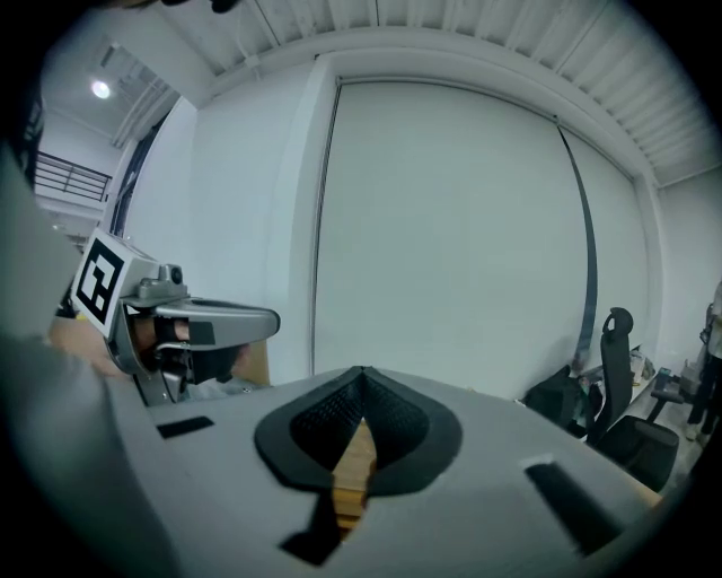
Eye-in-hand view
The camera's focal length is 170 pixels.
Q1. Of the point at [390, 307] and the point at [271, 276], which lies nearer to the camera?
A1. The point at [271, 276] is nearer the lens.

Q2. distance camera the point at [487, 312]
A rough figure will do.
A2. Estimated at 70 cm.

Q3. How far from the camera would you say the point at [474, 359] is? A rough figure will do.
A3. Looks like 70 cm.

Q4. From where this photo was taken, how far away is the point at [311, 326]? A rough figure will do.
A4. I'd estimate 72 cm.

